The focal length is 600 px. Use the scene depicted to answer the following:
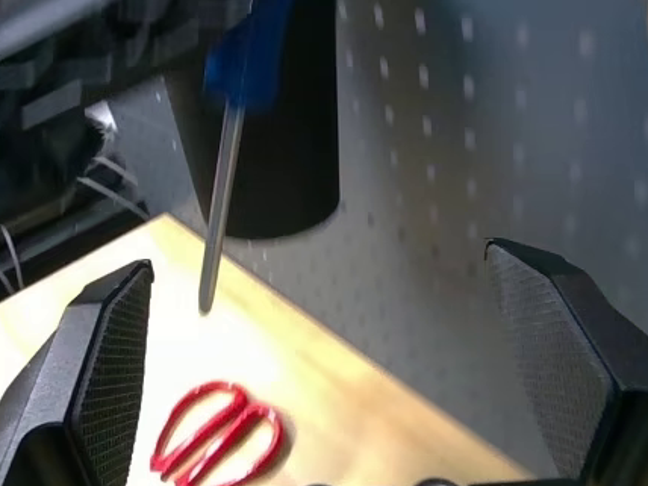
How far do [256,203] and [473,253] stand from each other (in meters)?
0.107

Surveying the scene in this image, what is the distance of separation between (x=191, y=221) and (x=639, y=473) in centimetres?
57.0

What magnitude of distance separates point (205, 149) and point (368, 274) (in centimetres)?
18.0

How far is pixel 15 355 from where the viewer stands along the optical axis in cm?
51.7

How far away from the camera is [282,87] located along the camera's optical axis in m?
0.210

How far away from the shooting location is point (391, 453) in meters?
0.389

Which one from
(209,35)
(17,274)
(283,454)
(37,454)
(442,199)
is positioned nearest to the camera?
(37,454)

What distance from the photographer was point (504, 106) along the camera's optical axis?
0.743ft

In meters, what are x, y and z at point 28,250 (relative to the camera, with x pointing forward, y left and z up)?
(0.823, 0.421, -0.011)

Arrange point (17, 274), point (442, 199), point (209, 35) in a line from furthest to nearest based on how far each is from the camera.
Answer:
point (17, 274)
point (442, 199)
point (209, 35)

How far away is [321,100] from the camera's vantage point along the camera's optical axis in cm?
22.5

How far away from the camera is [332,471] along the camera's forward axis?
0.383 m

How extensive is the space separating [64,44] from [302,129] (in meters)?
0.096

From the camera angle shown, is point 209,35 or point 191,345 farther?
point 191,345

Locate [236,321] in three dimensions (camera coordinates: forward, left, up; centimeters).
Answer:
(51.0, 7.5, -6.8)

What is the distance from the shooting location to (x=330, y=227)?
392 millimetres

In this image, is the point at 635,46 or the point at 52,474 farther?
the point at 635,46

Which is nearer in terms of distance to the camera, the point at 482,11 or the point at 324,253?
the point at 482,11

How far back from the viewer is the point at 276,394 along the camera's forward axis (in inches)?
17.41

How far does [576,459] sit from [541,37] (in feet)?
0.500

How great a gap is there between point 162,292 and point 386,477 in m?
0.283

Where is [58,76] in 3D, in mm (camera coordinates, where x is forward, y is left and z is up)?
(154, 71, 45)

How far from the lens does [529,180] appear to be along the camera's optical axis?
9.08 inches
